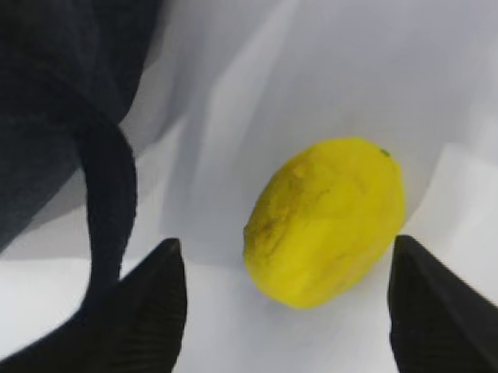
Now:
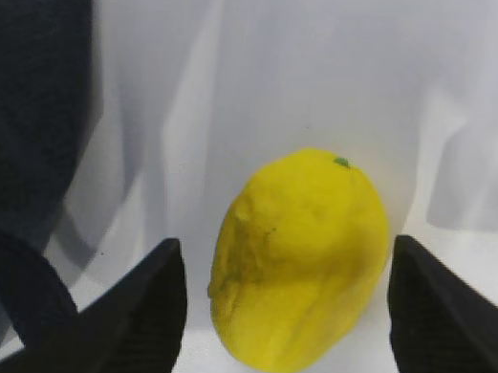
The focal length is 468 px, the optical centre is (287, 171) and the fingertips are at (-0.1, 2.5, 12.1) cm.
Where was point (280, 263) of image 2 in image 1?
[326, 218]
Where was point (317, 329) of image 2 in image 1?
[339, 277]
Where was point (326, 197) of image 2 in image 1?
[372, 176]
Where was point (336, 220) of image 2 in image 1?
[377, 195]
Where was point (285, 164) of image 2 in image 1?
[343, 144]
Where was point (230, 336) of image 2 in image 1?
[267, 268]
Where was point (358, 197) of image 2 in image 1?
[395, 181]
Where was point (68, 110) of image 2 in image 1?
[139, 48]
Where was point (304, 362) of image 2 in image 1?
[317, 302]
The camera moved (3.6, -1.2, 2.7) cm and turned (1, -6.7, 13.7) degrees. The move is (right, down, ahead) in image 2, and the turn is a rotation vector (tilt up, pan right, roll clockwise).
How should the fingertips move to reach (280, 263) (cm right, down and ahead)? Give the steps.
In image 1: (326, 218)
Lens distortion: small
Corrected for the turn = (326, 218) rotated by (-1, 6.7, -13.7) degrees = (393, 210)
Shift in x = 393 - 280 = 113 px
Pixels from centre = 393 - 287 = 106 px
Depth = (focal length * move right - pixels from centre * move ahead) / shift = (468 * 3.6 - 106 * 2.7) / 113 = (1684.8 - 286.2) / 113 = 1398.6 / 113 = 12.4 cm
Right of the camera = (x - centre x) * depth / focal length = (280 - 287) * 12.4 / 468 = -0.2 cm
Down from the camera = (y - centre y) * depth / focal length = (263 - 171) * 12.4 / 468 = 2.4 cm
Offset = (right, down, depth) - fingertips = (-0.2, 2.4, 12.4) - (-0.1, 2.5, 12.1) = (-0.1, -0.1, 0.3) cm
Is that point where the fingertips would close? yes
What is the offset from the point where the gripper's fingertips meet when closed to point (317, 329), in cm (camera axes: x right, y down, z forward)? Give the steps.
In image 1: (339, 277)
Lens distortion: small
Corrected for the turn = (339, 277) rotated by (-1, 6.7, -13.7) degrees = (421, 266)
Shift in x = 421 - 317 = 104 px
Pixels from centre = 421 - 287 = 134 px
Depth = (focal length * move right - pixels from centre * move ahead) / shift = (468 * 3.6 - 134 * 2.7) / 104 = (1684.8 - 361.8) / 104 = 1323 / 104 = 12.7 cm
Right of the camera = (x - centre x) * depth / focal length = (317 - 287) * 12.7 / 468 = 0.8 cm
Down from the camera = (y - centre y) * depth / focal length = (329 - 171) * 12.7 / 468 = 4.3 cm
Offset = (right, down, depth) - fingertips = (0.8, 4.3, 12.7) - (-0.1, 2.5, 12.1) = (0.9, 1.8, 0.6) cm
Is that point where the fingertips would close? no
